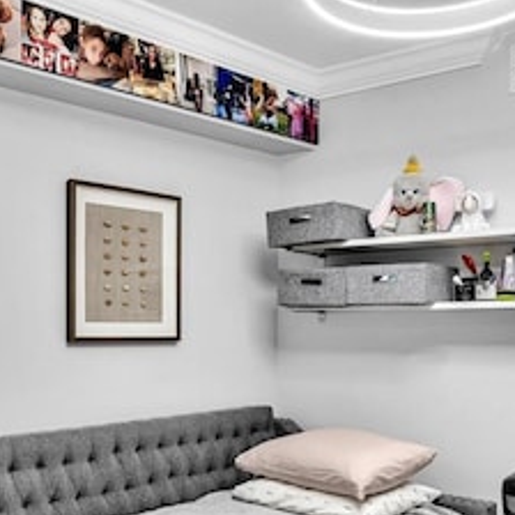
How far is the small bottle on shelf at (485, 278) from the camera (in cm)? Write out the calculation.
Edges: (486, 250), (486, 300)
Actual size: about 19.8 cm
Size in the image = 300 - 250 = 50 px
Focal length: about 810 px
Depth = focal length * actual size / size in the image = 810 * 19.8 / 50 = 320.8 cm
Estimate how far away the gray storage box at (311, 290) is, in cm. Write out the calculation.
Edges: (277, 288), (346, 288)
Actual size: about 30.3 cm
Size in the image = 346 - 277 = 69 px
Depth = focal length * actual size / size in the image = 810 * 30.3 / 69 = 355.7 cm
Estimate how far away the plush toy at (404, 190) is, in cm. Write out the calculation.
Edges: (421, 162), (377, 230)
Actual size: about 34.3 cm
Size in the image = sqrt((421 - 377)^2 + (230 - 162)^2) = 81 px
Depth = focal length * actual size / size in the image = 810 * 34.3 / 81 = 343.0 cm
